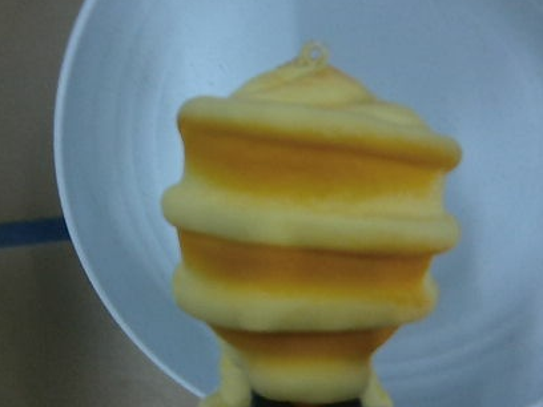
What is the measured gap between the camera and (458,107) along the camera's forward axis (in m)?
0.211

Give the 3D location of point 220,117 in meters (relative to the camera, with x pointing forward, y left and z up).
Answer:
(0.113, 0.009, 0.016)

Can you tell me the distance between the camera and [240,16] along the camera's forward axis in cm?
20.5

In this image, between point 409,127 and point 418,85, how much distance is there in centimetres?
9.6

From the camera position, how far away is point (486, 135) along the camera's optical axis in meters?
0.213

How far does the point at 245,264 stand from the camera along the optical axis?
11.7 centimetres

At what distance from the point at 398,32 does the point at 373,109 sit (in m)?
0.094

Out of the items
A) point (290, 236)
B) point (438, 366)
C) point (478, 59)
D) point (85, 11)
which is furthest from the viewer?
point (438, 366)

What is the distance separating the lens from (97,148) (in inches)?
8.22

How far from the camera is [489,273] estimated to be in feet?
0.751

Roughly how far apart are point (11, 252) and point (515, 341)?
0.193 metres

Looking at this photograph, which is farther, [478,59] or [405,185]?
[478,59]

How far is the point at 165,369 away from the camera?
0.732 ft

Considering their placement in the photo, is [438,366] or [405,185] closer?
[405,185]

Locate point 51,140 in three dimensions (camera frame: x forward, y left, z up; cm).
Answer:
(22.9, 8.3, 2.4)

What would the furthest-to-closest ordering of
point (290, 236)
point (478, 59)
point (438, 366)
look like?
1. point (438, 366)
2. point (478, 59)
3. point (290, 236)

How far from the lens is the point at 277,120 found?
0.366ft

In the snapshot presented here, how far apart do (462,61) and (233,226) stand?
0.126m

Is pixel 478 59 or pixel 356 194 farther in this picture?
pixel 478 59

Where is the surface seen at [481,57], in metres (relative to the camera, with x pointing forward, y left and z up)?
(0.205, -0.069, 0.048)

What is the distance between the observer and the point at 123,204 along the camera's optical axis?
22.0cm

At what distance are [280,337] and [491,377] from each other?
13.4cm

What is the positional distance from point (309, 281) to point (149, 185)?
120 mm
